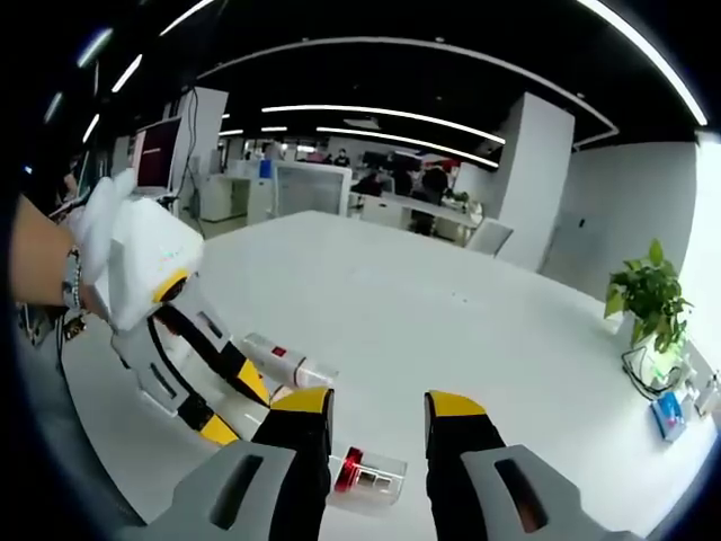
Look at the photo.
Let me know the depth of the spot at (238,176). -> roughly 260.5 centimetres
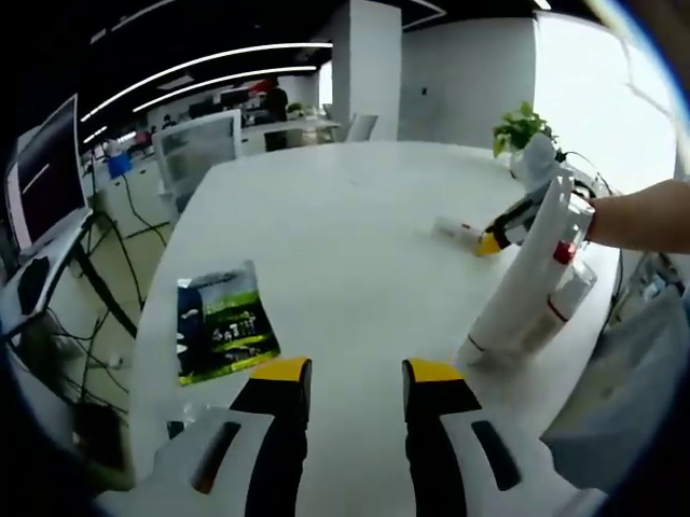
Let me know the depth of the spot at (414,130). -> roughly 315.6 centimetres
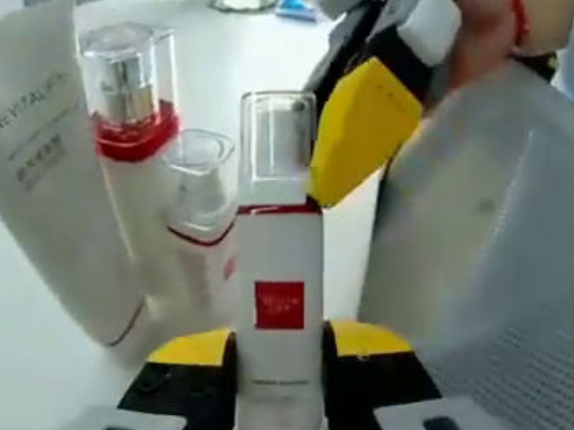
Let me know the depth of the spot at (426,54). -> roughly 10.8 centimetres
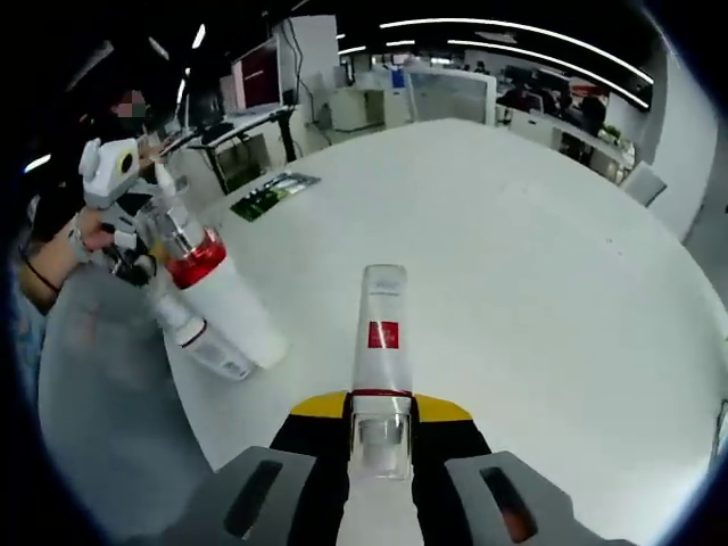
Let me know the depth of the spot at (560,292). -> roughly 22.8 centimetres
